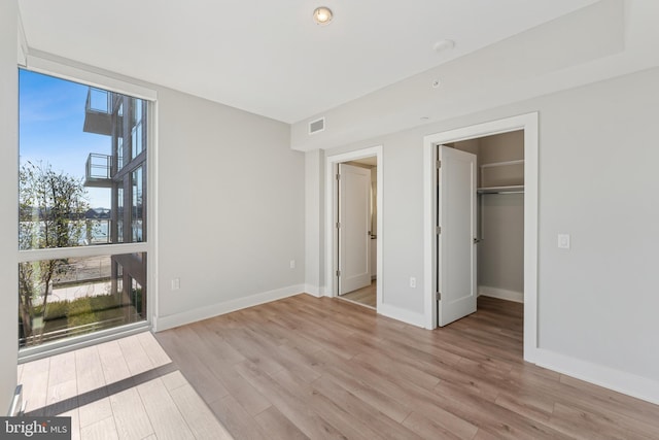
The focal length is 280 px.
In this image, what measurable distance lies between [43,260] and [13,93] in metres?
2.06

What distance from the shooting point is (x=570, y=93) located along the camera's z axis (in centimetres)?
237

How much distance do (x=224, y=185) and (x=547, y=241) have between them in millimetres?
3632

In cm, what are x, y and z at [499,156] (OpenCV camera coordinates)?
(269, -101, 444)

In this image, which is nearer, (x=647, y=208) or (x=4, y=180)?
(x=4, y=180)

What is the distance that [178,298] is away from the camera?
3367mm

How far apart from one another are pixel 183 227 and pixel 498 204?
4594mm

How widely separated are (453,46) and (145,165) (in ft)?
11.1

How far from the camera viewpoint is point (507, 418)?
1.87 metres

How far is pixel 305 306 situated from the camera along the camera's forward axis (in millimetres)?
4086

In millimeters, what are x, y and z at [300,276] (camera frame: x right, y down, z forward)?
(-494, 953, 4738)

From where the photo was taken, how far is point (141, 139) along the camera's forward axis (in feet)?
10.6

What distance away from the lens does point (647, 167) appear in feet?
6.79

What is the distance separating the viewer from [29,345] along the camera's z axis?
8.53ft

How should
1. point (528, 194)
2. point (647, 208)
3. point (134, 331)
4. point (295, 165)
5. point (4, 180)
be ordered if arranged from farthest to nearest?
point (295, 165), point (134, 331), point (528, 194), point (647, 208), point (4, 180)

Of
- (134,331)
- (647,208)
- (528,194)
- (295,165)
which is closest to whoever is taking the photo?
(647,208)

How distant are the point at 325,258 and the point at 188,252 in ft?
6.67

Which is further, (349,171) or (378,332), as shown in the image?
(349,171)

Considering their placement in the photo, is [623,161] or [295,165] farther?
[295,165]

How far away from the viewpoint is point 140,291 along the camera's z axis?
3.25 meters

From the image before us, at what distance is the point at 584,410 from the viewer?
1953 mm

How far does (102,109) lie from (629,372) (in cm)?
527

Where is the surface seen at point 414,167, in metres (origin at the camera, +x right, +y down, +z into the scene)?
(1.04, -0.64, 3.45)
